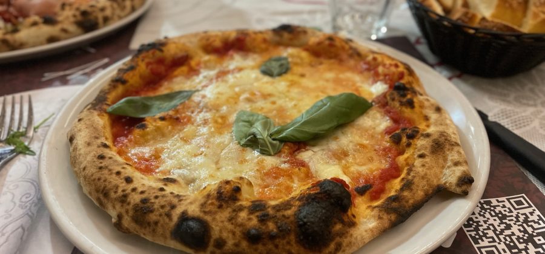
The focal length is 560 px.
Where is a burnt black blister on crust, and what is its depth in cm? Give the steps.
Pixel: (192, 232)
Edge pixels: (175, 224), (209, 240)
Span in the image = √((209 - 175)² + (240 - 224)²) = 38 px
Real span ≈ 2.3 cm
Distance from the camera = focal length · real span / span in the image = 560 · 2.3 / 38 = 33.9 cm
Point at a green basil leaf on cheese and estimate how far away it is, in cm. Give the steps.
Pixel: (323, 118)
Edge pixels: (273, 138), (366, 100)
Span in the image = √((366 - 273)² + (138 - 100)²) = 100 px
Real span ≈ 7.8 cm
Distance from the camera = focal length · real span / span in the image = 560 · 7.8 / 100 = 43.7 cm
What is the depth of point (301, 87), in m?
0.497
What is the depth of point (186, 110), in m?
0.466
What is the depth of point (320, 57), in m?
0.547
